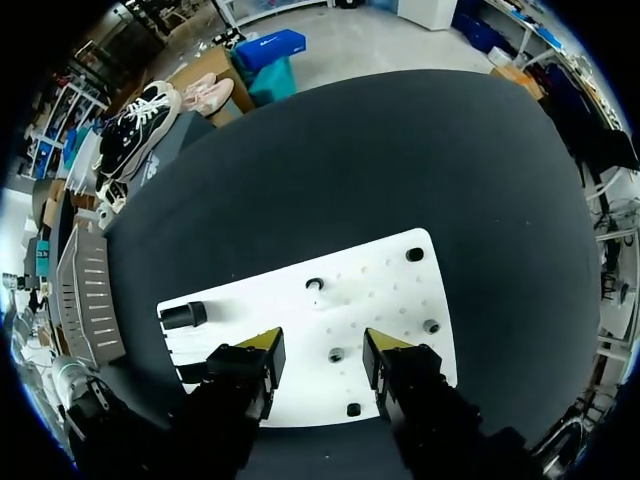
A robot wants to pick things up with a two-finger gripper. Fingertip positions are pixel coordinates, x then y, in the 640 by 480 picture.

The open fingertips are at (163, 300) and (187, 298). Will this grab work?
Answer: No

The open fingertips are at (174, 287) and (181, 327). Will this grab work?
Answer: No

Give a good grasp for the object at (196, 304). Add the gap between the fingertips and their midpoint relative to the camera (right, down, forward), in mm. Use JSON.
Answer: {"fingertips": [[204, 288], [209, 332]], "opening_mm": 42, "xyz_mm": [-109, 56, 168]}

